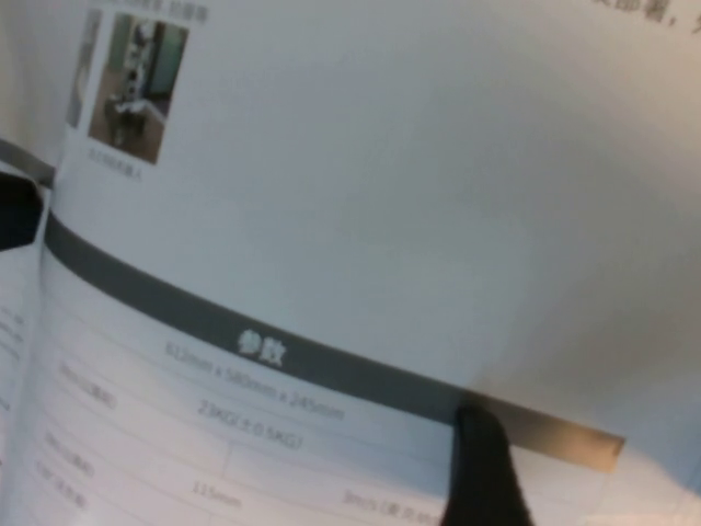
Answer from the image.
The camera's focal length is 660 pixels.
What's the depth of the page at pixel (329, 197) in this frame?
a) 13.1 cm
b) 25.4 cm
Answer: a
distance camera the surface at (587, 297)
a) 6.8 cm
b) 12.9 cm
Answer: b
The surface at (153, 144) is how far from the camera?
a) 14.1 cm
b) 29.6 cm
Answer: a
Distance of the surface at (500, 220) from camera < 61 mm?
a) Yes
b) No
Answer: b
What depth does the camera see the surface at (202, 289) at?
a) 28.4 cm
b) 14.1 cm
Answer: b
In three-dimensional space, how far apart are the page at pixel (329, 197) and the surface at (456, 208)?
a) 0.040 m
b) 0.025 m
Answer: b
